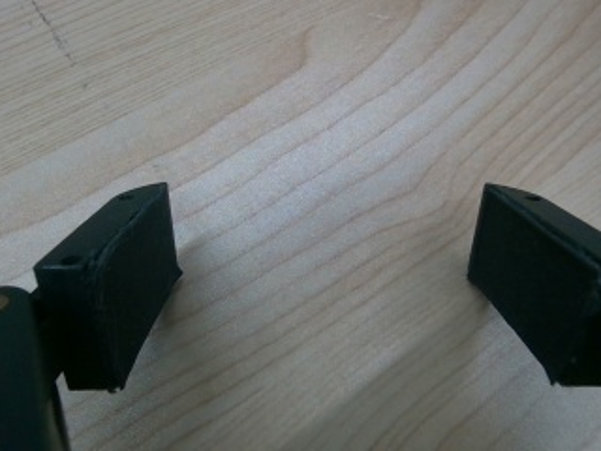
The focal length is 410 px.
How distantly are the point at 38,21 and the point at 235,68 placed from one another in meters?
0.07

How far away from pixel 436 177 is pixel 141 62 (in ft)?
0.33

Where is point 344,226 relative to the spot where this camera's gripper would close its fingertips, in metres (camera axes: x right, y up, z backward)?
(0.007, -0.005, -0.004)

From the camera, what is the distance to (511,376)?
9.7 cm

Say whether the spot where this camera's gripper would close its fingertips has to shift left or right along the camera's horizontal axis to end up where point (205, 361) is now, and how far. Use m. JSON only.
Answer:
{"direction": "left", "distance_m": 0.027}

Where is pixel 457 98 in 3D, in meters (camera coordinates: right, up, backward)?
(0.050, 0.041, -0.130)

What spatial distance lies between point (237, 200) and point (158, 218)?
0.03 m

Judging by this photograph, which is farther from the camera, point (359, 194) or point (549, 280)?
point (359, 194)

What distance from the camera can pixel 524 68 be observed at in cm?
13.6

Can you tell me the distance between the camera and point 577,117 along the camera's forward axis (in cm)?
12.8

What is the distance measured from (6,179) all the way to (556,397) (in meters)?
0.15

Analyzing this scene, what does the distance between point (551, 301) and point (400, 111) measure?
74mm

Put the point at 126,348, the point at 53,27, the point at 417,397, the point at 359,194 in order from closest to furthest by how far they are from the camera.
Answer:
1. the point at 126,348
2. the point at 417,397
3. the point at 359,194
4. the point at 53,27

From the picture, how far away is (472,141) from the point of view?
12.3 cm

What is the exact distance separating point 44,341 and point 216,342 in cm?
4.3

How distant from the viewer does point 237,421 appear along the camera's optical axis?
0.09 m

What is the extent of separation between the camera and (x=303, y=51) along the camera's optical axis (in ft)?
0.45

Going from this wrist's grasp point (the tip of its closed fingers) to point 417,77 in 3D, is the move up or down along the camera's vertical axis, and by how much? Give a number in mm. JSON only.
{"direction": "up", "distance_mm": 44}

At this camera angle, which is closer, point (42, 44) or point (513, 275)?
point (513, 275)

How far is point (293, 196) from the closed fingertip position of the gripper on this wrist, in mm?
10

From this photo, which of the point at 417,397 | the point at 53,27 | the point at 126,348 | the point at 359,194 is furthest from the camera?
the point at 53,27

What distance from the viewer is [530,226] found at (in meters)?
0.08

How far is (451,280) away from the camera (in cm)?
10.6

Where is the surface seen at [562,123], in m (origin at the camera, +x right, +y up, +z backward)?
(0.082, 0.032, -0.127)

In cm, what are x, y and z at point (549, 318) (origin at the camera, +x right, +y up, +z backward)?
(4.6, -1.7, -7.5)

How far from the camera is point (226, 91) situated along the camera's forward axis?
0.13 metres
